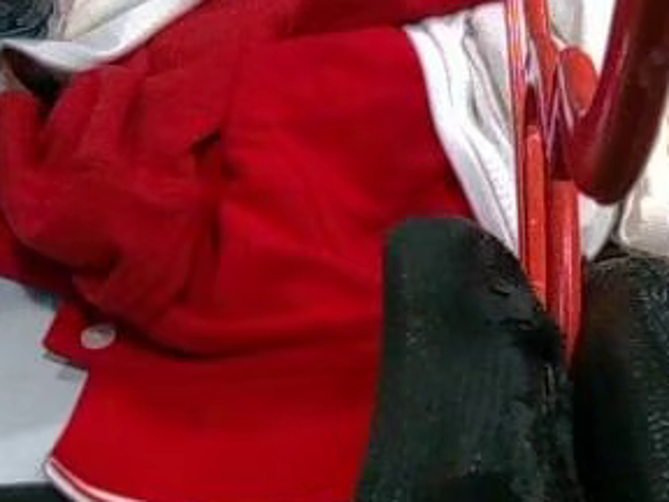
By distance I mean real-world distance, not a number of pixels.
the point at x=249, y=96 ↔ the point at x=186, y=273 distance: 8.1 cm
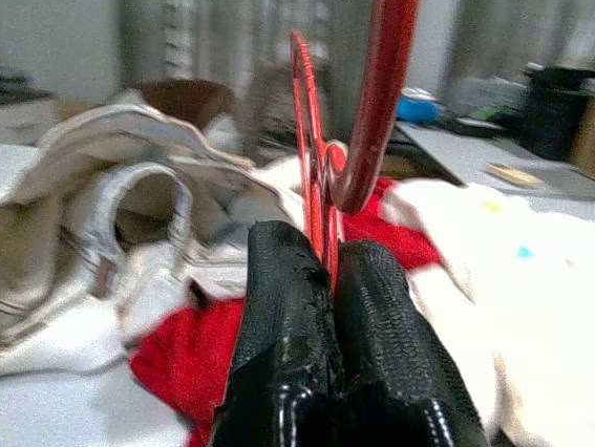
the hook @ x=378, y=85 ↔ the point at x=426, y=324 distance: 4.0 cm
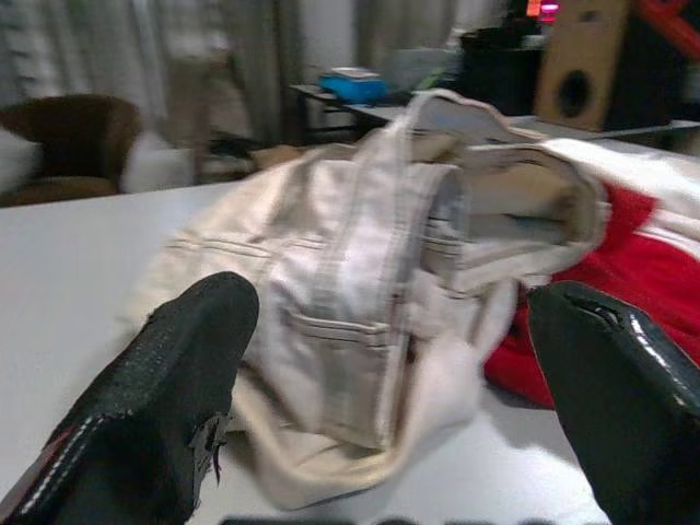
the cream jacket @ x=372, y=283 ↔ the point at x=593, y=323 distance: 14.4 cm
